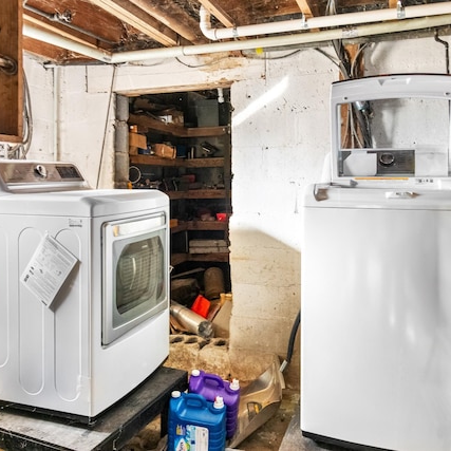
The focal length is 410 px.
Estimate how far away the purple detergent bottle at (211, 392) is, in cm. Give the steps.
Edge pixels: (192, 370), (229, 440)
Actual size ≈ 41.6 cm
Size in pixels = √((229 − 192)² + (440 − 370)²) = 79 px
Depth = focal length × actual size / size in pixels = 410 × 41.6 / 79 = 215.9 cm
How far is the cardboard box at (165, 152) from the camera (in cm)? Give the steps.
Edge pixels: (152, 148), (176, 153)
Actual size ≈ 22.9 cm
Size in pixels = √((176 − 152)² + (153 − 148)²) = 25 px
Depth = focal length × actual size / size in pixels = 410 × 22.9 / 25 = 375.6 cm
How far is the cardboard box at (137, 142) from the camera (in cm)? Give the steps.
Edge pixels: (136, 132), (136, 154)
Actual size ≈ 18.0 cm
Size in pixels = 154 − 132 = 22 px
Depth = focal length × actual size / size in pixels = 410 × 18.0 / 22 = 335.5 cm
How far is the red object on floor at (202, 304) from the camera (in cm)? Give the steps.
Edge pixels: (193, 301), (209, 311)
Actual size ≈ 16.2 cm
Size in pixels = √((209 − 193)² + (311 − 301)²) = 19 px
Depth = focal length × actual size / size in pixels = 410 × 16.2 / 19 = 349.6 cm
